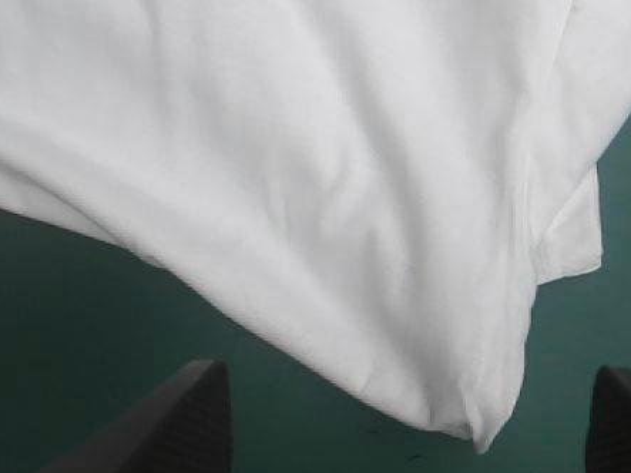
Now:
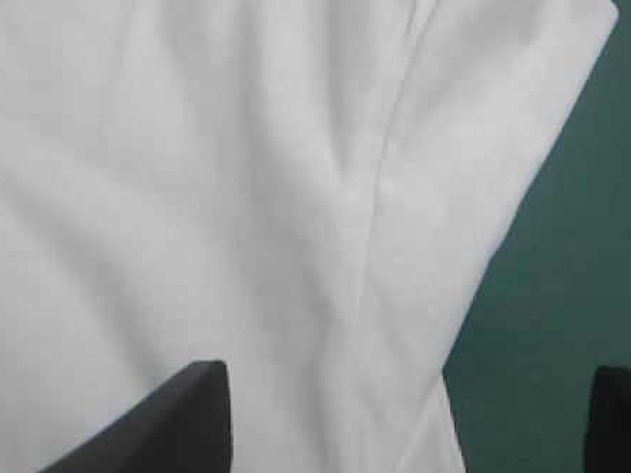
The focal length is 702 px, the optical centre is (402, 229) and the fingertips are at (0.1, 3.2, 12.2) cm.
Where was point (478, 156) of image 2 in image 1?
out of view
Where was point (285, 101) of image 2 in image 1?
out of view
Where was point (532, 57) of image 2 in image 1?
out of view
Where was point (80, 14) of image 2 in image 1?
out of view
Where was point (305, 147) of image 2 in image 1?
out of view
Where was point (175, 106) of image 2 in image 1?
out of view
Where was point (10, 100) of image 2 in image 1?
out of view
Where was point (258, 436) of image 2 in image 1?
[450, 170]
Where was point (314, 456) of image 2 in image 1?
[493, 192]
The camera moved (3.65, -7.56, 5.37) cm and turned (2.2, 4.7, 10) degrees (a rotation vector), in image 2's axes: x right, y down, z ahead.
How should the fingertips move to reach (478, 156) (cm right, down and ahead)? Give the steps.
Match in image 1: out of view, so can't triangulate
Estimated depth ≈ 23.1 cm
Right of the camera = (x - centre x) · depth / focal length = (478 - 402) · 23.1 / 702 = 2.5 cm
Down from the camera = (y - centre y) · depth / focal length = (156 - 229) · 23.1 / 702 = -2.4 cm
Offset = (right, down, depth) - fingertips = (2.5, -2.4, 23.1) - (0.1, 3.2, 12.2) = (2.4, -5.6, 10.9) cm
Is that point where the fingertips would close? no
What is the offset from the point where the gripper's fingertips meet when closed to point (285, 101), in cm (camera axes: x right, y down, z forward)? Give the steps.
Match in image 1: out of view, so can't triangulate
Estimated depth ≈ 22.4 cm
Right of the camera = (x - centre x) · depth / focal length = (285 - 402) · 22.4 / 702 = -3.7 cm
Down from the camera = (y - centre y) · depth / focal length = (101 - 229) · 22.4 / 702 = -4.1 cm
Offset = (right, down, depth) - fingertips = (-3.7, -4.1, 22.4) - (0.1, 3.2, 12.2) = (-3.8, -7.3, 10.2) cm
Is that point where the fingertips would close? no
